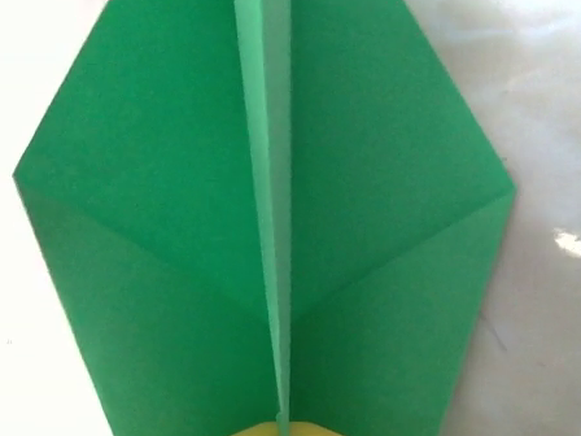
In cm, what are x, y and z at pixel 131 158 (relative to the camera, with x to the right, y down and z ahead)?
(-2.7, -1.0, 8.8)

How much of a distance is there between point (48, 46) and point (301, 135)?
12.8cm

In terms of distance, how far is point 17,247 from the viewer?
18.5 centimetres

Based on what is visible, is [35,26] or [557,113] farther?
[35,26]

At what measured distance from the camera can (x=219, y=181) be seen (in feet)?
0.292

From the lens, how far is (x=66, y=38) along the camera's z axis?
0.171 metres

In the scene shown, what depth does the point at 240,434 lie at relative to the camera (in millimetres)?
81

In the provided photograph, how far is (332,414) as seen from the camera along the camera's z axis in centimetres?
9.3

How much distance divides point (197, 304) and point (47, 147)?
38 millimetres

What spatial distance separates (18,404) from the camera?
0.182 meters

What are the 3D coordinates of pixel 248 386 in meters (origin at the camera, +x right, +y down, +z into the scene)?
(-0.008, 0.031, 0.092)

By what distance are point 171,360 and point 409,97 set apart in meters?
0.064

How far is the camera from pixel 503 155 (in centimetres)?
9.4

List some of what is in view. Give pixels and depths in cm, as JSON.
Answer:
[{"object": "bright green paper plane", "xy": [169, 199], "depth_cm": 8.9}]

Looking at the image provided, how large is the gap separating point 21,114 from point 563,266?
0.181 m

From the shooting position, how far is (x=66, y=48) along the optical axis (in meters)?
0.171

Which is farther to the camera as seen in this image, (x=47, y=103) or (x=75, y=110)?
(x=47, y=103)

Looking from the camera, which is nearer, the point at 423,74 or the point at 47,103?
the point at 423,74
